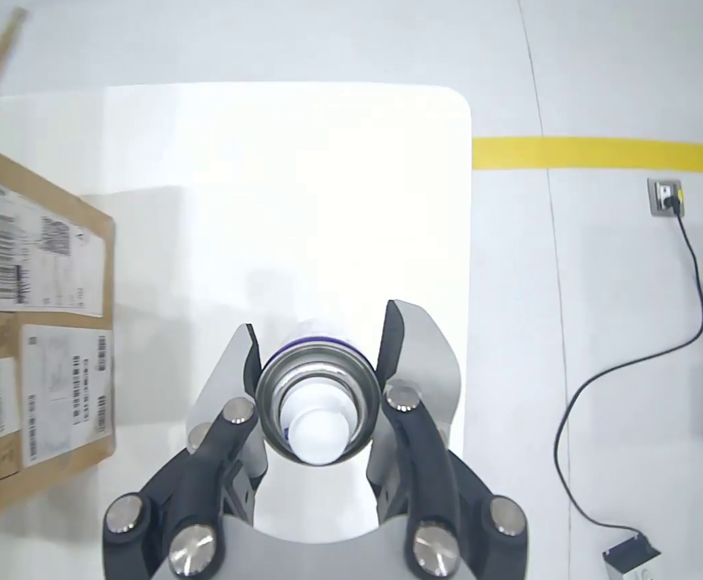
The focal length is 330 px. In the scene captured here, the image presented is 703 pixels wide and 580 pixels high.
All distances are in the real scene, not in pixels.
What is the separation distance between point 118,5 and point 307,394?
1548 mm

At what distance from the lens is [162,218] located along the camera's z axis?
0.308 metres

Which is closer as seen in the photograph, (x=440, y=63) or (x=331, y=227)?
(x=331, y=227)

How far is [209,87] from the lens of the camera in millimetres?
327

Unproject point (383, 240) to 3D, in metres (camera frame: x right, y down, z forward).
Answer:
(0.029, -0.044, 0.314)

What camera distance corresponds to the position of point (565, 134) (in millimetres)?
967

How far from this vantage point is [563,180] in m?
0.939

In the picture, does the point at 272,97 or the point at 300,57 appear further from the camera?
the point at 300,57

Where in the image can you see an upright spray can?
[316,415]

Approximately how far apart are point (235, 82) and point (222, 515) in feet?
1.250

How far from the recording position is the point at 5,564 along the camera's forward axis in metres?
0.259

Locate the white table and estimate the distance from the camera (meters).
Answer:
[312, 179], 0.318 meters

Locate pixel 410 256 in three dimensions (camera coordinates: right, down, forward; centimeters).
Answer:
(5.4, -2.8, 31.2)

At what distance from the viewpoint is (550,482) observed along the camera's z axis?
80.5 centimetres

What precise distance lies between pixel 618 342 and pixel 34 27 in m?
2.103

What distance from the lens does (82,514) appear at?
27.1 centimetres

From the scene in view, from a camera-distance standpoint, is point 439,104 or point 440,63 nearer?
point 439,104

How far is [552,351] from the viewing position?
860 mm

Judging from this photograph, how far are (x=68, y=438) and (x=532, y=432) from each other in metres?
0.939
